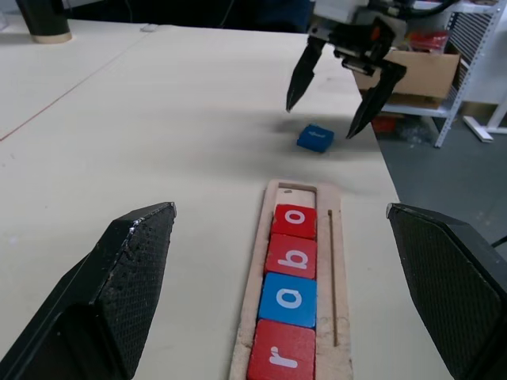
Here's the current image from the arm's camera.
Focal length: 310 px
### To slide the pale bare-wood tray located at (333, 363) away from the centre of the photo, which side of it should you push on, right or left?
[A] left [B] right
[A] left

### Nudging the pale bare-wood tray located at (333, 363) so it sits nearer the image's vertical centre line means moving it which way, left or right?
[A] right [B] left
[B] left

